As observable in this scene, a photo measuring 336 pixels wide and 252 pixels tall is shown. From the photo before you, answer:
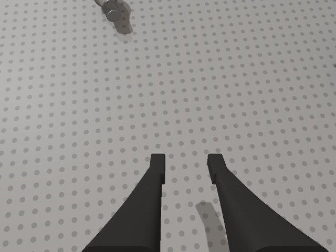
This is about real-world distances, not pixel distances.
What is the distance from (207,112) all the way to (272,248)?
0.123 meters

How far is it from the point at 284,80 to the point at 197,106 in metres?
0.072

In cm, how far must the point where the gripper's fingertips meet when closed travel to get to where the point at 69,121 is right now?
9.5

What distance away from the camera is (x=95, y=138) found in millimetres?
172

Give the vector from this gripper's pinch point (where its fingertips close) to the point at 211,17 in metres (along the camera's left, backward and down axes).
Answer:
(-0.028, -0.081, -0.110)

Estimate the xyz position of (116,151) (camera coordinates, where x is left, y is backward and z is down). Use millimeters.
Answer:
(35, -169, 17)

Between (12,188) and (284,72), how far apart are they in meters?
0.211

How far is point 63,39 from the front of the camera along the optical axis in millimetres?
200

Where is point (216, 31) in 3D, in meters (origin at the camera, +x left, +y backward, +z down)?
(-0.040, -0.205, -0.078)

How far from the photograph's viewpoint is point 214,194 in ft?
0.525

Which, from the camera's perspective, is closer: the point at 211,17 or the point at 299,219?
the point at 299,219

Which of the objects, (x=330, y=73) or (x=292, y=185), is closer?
(x=292, y=185)

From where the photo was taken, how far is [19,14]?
0.207 meters

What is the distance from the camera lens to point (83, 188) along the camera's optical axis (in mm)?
160

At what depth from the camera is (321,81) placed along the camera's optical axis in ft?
0.625

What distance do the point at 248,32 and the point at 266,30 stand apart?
16 millimetres

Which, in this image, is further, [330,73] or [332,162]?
[330,73]

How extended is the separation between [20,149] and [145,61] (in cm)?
11.0

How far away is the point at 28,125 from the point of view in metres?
0.174

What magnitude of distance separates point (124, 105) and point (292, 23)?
0.157 metres

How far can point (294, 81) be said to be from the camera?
0.623 ft

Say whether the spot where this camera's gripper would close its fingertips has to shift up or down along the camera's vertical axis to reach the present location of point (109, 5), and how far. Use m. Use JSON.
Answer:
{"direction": "up", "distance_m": 0.111}

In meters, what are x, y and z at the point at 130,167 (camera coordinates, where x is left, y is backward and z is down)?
(0.025, -0.165, 0.028)

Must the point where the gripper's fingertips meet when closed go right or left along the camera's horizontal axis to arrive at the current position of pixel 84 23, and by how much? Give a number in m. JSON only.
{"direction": "left", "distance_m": 0.079}

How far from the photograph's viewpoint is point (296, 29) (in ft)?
0.680
